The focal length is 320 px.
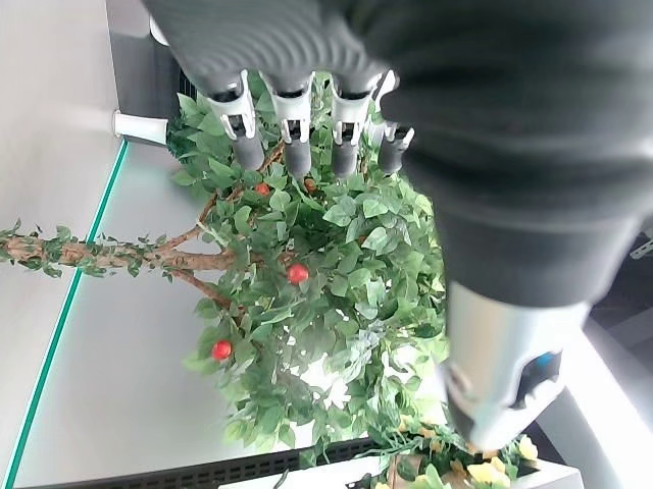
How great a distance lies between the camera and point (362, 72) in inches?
4.52

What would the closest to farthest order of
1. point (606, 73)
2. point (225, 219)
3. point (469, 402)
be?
point (606, 73)
point (469, 402)
point (225, 219)

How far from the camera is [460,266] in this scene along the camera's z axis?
3.78 inches

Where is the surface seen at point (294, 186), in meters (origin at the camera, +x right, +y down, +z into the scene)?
(-0.092, -0.177, 0.736)

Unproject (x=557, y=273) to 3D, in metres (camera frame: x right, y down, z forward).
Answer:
(0.061, 0.003, 0.087)

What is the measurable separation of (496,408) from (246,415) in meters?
0.590

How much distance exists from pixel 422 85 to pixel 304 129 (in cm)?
12.5

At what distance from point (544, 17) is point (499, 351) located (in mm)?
88

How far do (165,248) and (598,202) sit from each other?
0.719 metres

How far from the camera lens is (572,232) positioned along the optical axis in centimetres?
7.9

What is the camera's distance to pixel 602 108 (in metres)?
0.064

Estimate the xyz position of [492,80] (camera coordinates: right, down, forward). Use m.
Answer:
(0.034, -0.039, 0.068)

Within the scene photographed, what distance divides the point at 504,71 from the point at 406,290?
47.5cm

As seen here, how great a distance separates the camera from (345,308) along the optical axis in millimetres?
549

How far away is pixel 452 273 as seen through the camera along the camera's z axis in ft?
0.331

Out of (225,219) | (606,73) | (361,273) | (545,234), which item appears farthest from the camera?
(225,219)

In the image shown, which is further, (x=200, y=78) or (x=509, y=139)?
(x=200, y=78)

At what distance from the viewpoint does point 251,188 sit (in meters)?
0.675

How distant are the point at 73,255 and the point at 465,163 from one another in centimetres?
74.8

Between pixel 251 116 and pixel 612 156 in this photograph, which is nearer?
pixel 612 156

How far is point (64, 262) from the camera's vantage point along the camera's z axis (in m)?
0.609

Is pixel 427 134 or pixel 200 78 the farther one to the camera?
pixel 200 78

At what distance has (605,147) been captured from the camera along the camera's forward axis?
6.8cm
